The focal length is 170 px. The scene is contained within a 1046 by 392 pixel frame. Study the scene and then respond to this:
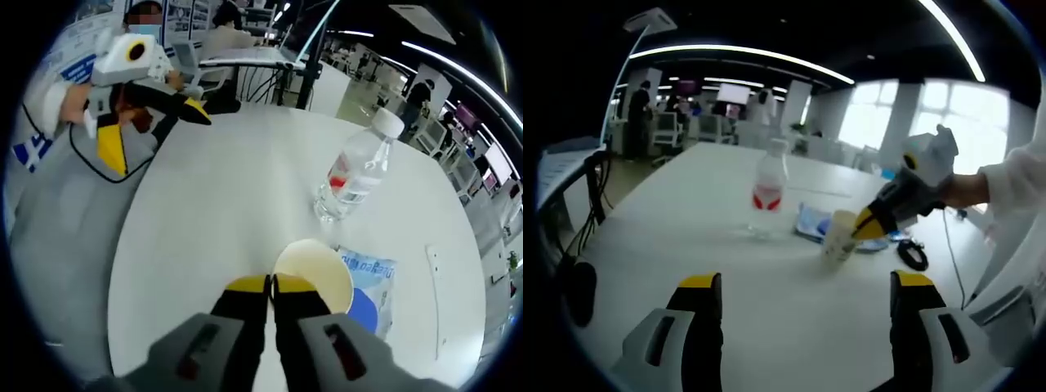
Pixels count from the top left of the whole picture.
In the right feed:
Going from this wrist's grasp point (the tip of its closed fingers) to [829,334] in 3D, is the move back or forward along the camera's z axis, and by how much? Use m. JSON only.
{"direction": "forward", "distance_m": 0.043}

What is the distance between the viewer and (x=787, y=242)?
320 mm

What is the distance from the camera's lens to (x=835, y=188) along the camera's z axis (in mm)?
710

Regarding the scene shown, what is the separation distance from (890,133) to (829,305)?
11.084 feet

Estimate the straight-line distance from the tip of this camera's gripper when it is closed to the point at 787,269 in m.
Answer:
0.15

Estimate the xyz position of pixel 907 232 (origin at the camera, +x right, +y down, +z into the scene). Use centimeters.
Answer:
(34.8, 10.3, 48.8)

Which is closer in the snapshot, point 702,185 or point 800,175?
point 702,185

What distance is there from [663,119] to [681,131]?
400mm

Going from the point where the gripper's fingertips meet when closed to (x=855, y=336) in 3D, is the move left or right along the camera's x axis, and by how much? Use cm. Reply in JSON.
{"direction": "right", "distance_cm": 7.2}

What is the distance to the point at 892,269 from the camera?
0.32 meters

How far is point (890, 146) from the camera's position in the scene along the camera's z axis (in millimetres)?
2812

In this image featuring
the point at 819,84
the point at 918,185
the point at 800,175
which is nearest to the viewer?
the point at 918,185

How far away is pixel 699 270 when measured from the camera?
20.1cm

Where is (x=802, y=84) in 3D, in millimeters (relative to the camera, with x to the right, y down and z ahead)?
(21, -3870, 4841)

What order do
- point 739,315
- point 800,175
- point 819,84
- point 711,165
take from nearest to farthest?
point 739,315 → point 711,165 → point 800,175 → point 819,84

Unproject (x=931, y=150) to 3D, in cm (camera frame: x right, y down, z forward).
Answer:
(15.3, -5.9, 15.6)

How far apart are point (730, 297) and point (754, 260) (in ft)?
0.26

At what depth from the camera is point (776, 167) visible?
10.42 inches

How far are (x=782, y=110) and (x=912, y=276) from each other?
5903 mm

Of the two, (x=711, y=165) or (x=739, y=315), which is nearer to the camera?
(x=739, y=315)

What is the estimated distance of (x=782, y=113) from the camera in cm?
510.4

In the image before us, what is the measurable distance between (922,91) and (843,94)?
2.72 meters

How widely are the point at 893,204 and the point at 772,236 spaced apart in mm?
222

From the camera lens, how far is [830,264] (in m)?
0.29

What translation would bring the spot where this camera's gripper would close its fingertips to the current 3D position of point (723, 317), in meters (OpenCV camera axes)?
(-0.088, 0.085, 0.030)

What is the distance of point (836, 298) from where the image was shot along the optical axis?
0.23 metres

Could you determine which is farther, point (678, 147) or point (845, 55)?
point (845, 55)
